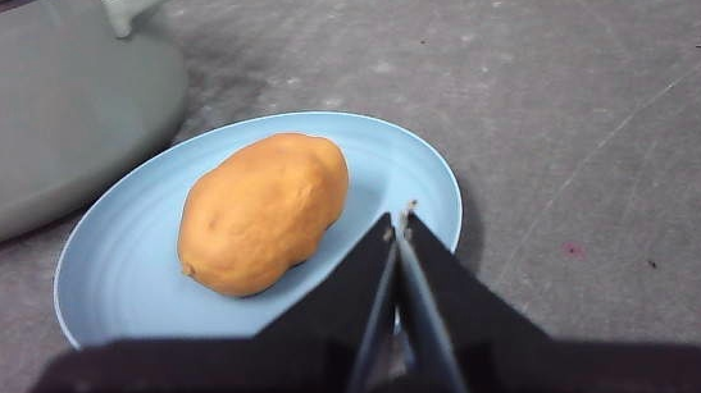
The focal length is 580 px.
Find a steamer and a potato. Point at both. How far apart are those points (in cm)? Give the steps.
Steamer: pixel (57, 119), depth ~ 30.5 cm
Potato: pixel (262, 211), depth ~ 26.3 cm
Gap in the image plane ~ 12.4 cm
Depth gap = 30.5 - 26.3 = 4.2 cm
Distance = sqrt(gap in the image plane**2 + depth gap**2) = sqrt(12.4**2 + 4.2**2) = 13.1 cm
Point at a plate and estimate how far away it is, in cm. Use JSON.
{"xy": [119, 259], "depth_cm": 30.3}
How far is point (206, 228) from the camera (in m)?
0.259
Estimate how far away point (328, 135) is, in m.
0.376
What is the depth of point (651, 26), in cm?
49.9
